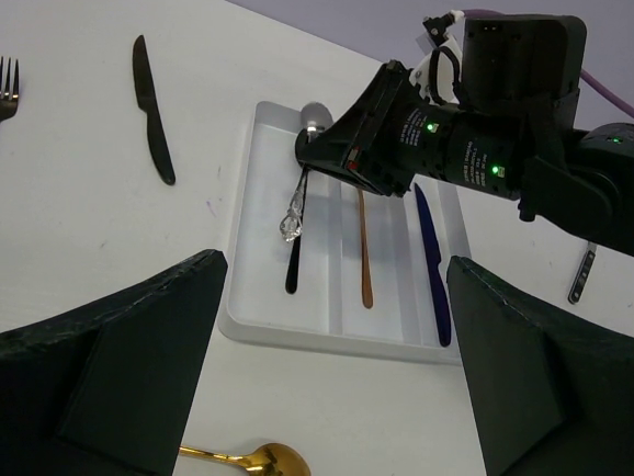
Dragging a cursor across the photo from the right edge to the left edge, which would it pass first, the silver fork at [8, 94] or the dark blue knife at [434, 279]?
Answer:
the dark blue knife
Would a depth camera at this viewpoint give the dark blue knife at [434, 279] a lesser depth reading than the gold spoon at [274, 459]?
Answer:
no
After rotating the frame by 180°, which direction from the dark blue knife at [434, 279], right or left, would you look to find the gold spoon at [274, 459]?
Answer:
right
To increase the gap between the silver fork at [8, 94] and the gold spoon at [274, 459] by moving only the silver fork at [8, 94], do I sweep it right or left in the image?
Answer:
left
In a top-to-bottom list of what's in the photo, would the silver fork at [8, 94] be placed after the dark blue knife at [434, 279]?
Answer:
no
If the gripper closed right now aiming at the black knife at [145, 89], on which side of the black knife at [145, 89], from the camera's view, would the gripper close, right or left?
Answer:
right
